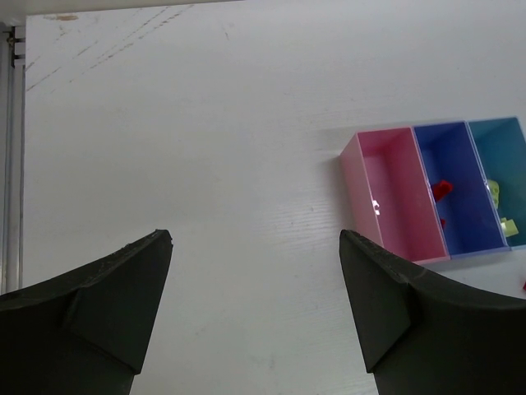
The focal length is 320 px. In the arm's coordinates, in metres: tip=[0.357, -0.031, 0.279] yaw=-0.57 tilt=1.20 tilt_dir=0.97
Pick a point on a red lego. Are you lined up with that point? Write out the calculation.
Red lego: pixel (442, 189)
Where the gripper would land if lowered vertically: (245, 280)
Error right in the picture ≈ 0.263 m
Error up in the picture ≈ 0.115 m
Picture right, in the arm's axes = (cos(yaw), sin(yaw)) = (cos(-0.57), sin(-0.57)) = (0.842, -0.540)
Picture up, in the arm's axes = (-sin(yaw), cos(yaw)) = (0.540, 0.842)
Move = error right * picture right + error up * picture up = 0.263 * (0.842, -0.540) + 0.115 * (0.540, 0.842) = (0.284, -0.045) m
Target = tip + move = (0.357, -0.031) + (0.284, -0.045) = (0.641, -0.076) m
Length of the move = sqrt(0.284^2 + (-0.045)^2) = 0.288 m
Lined up (within 0.02 m)? 0.288 >= 0.02, so no
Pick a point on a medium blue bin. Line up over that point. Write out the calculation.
Medium blue bin: pixel (460, 156)
Where the gripper would land if lowered vertically: (245, 280)
Error right in the picture ≈ 0.280 m
Error up in the picture ≈ 0.152 m
Picture right, in the arm's axes = (cos(yaw), sin(yaw)) = (cos(-0.57), sin(-0.57)) = (0.842, -0.540)
Picture up, in the arm's axes = (-sin(yaw), cos(yaw)) = (0.540, 0.842)
Move = error right * picture right + error up * picture up = 0.280 * (0.842, -0.540) + 0.152 * (0.540, 0.842) = (0.318, -0.023) m
Target = tip + move = (0.357, -0.031) + (0.318, -0.023) = (0.675, -0.054) m
Length of the move = sqrt(0.318^2 + (-0.023)^2) = 0.319 m
Lined up before the move (within 0.02 m)? 0.319 >= 0.02, so no
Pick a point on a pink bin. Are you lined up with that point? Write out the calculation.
Pink bin: pixel (386, 189)
Where the gripper would land if lowered vertically: (245, 280)
Error right in the picture ≈ 0.195 m
Error up in the picture ≈ 0.122 m
Picture right, in the arm's axes = (cos(yaw), sin(yaw)) = (cos(-0.57), sin(-0.57)) = (0.842, -0.540)
Picture up, in the arm's axes = (-sin(yaw), cos(yaw)) = (0.540, 0.842)
Move = error right * picture right + error up * picture up = 0.195 * (0.842, -0.540) + 0.122 * (0.540, 0.842) = (0.230, -0.003) m
Target = tip + move = (0.357, -0.031) + (0.230, -0.003) = (0.587, -0.034) m
Length of the move = sqrt(0.230^2 + (-0.003)^2) = 0.230 m
Lined up (within 0.02 m)? 0.230 >= 0.02, so no
